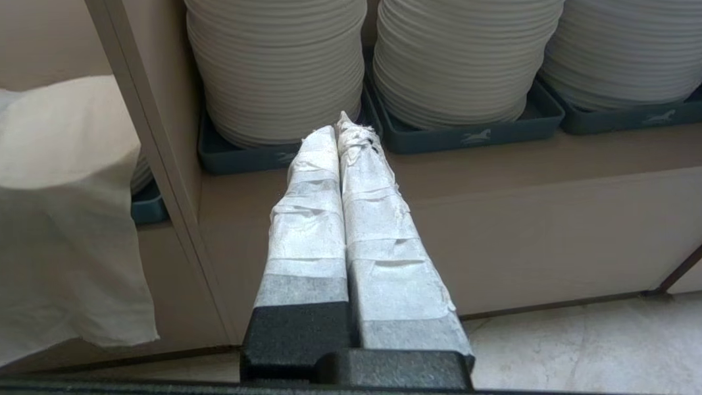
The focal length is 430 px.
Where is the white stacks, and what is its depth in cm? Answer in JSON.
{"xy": [280, 33], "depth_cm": 48.7}
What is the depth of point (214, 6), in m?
0.482
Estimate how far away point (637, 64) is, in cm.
58.1
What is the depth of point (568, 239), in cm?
67.1
